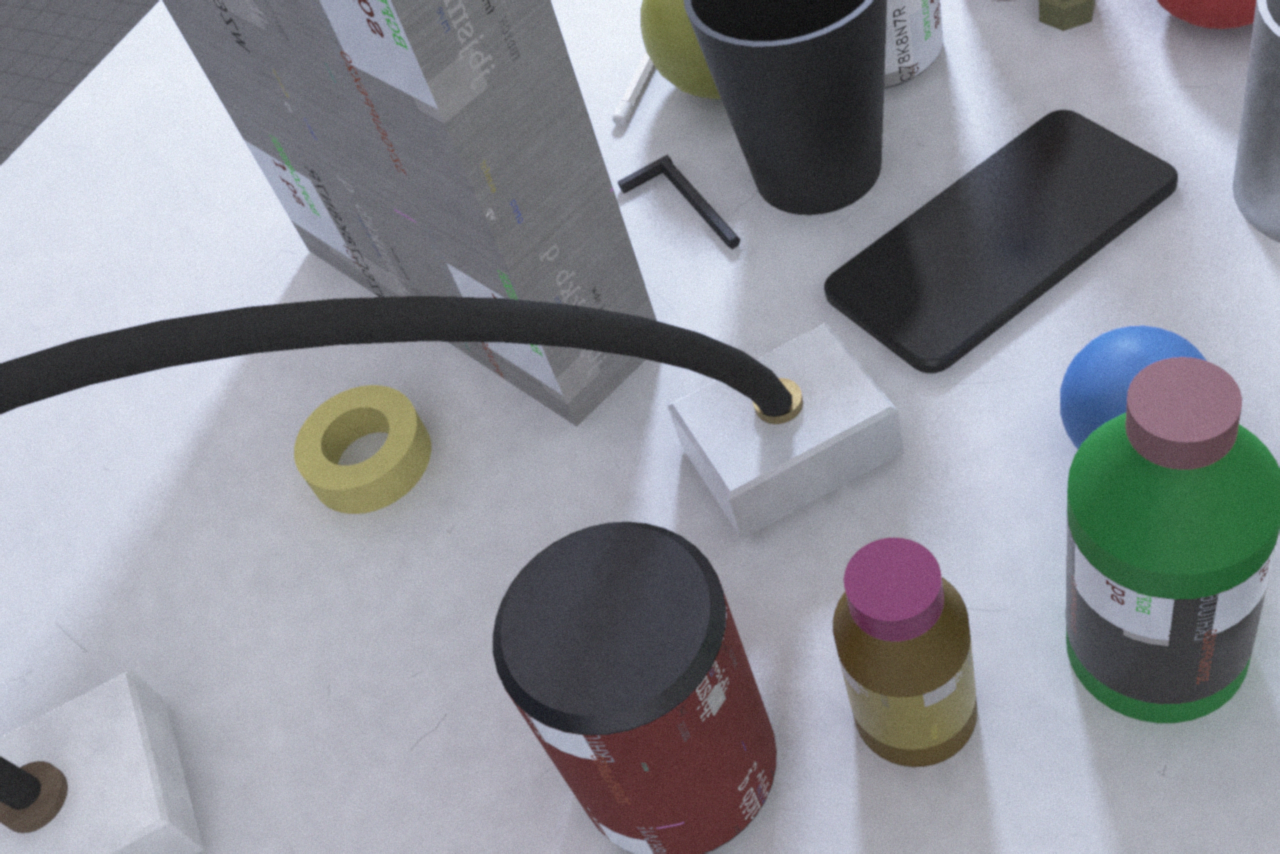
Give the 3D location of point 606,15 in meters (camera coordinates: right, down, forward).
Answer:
(-0.019, -0.233, 0.804)

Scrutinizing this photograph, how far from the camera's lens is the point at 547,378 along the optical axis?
1.991 ft

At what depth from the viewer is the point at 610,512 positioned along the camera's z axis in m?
0.594

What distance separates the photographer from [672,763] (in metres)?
0.436

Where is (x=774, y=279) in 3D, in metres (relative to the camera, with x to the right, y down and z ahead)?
(0.062, -0.068, 0.652)

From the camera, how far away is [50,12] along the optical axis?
2270 millimetres

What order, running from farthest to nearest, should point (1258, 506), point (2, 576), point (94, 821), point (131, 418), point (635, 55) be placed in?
point (635, 55) → point (131, 418) → point (2, 576) → point (94, 821) → point (1258, 506)

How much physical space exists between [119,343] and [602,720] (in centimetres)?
17.4

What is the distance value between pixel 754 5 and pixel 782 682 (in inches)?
12.39

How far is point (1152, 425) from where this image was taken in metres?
0.392

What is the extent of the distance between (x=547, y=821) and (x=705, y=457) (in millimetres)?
151

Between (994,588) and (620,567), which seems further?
(994,588)

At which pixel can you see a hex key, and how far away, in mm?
[687,193], 692 mm

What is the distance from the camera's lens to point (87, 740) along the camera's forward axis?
54.7 cm

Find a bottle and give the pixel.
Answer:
(905, 654)

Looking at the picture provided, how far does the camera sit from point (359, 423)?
2.117 feet

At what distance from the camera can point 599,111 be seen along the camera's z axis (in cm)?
75.4

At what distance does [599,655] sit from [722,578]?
0.144 m

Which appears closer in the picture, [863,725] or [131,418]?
[863,725]
